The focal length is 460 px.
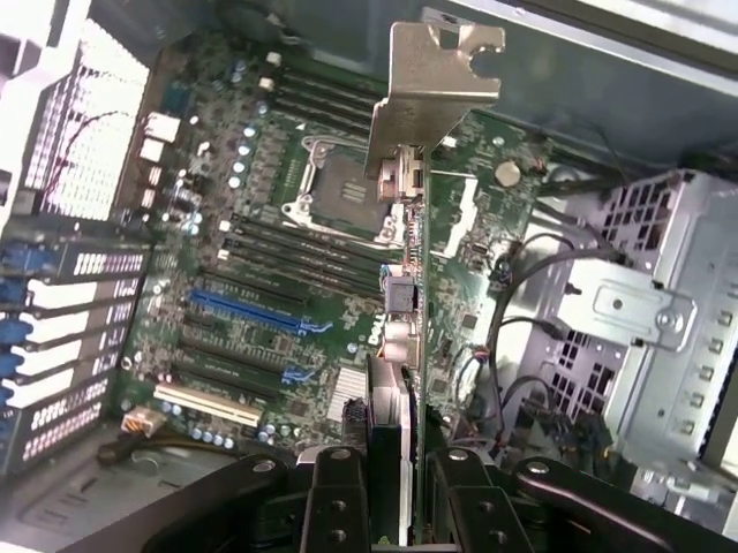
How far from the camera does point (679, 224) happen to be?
292 mm

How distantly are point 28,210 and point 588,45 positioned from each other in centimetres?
29.3

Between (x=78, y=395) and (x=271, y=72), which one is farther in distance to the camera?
(x=271, y=72)

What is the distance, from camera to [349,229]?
14.40 inches

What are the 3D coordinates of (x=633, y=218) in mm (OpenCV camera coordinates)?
(199, -48, 337)

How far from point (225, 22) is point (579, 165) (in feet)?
0.994

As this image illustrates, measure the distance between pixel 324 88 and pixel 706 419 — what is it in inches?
14.26

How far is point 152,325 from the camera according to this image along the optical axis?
0.370 m

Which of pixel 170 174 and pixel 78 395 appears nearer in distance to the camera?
pixel 78 395

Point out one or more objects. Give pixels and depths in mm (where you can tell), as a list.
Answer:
- metal drive cage [647,311]: 293 mm
- gpu [413,333]
- green motherboard [287,333]: 370 mm

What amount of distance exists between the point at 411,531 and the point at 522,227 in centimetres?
29.9

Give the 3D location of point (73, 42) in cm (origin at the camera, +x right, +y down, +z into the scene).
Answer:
(-14.9, -12.1, 22.7)

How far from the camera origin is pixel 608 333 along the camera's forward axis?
11.56 inches

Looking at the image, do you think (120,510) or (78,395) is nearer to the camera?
(120,510)

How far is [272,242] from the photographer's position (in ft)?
1.196

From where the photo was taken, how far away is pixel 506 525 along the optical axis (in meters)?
0.076

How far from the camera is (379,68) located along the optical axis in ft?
1.130

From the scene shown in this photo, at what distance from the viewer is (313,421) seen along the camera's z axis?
374 millimetres
